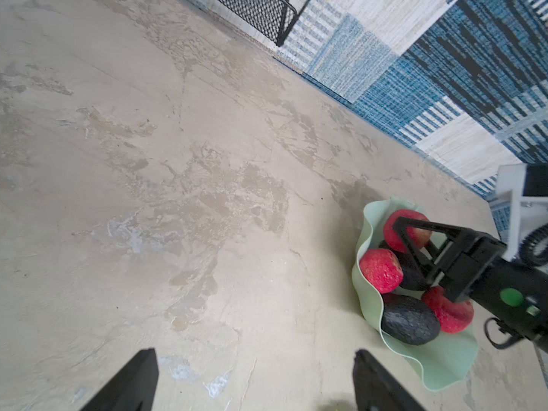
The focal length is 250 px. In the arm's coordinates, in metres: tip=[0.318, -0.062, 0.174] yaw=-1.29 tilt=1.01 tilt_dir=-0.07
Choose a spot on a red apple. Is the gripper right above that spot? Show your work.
Red apple: pixel (412, 231)
Where the gripper would land: (162, 359)
Offset right in the image ≈ 0.272 m
Offset up in the image ≈ 0.133 m
Image right, in the arm's axes = (cos(yaw), sin(yaw)) = (cos(-1.29), sin(-1.29)) = (0.277, -0.961)
Image up, in the arm's axes = (-sin(yaw), cos(yaw)) = (0.961, 0.277)
Move = offset right * image right + offset up * image up = 0.272 * (0.277, -0.961) + 0.133 * (0.961, 0.277) = (0.203, -0.225) m
Target = tip + move = (0.318, -0.062) + (0.203, -0.225) = (0.521, -0.287) m
Distance to move = sqrt(0.203^2 + (-0.225)^2) = 0.303 m
Lined up (within 0.02 m)? 0.303 >= 0.02, so no
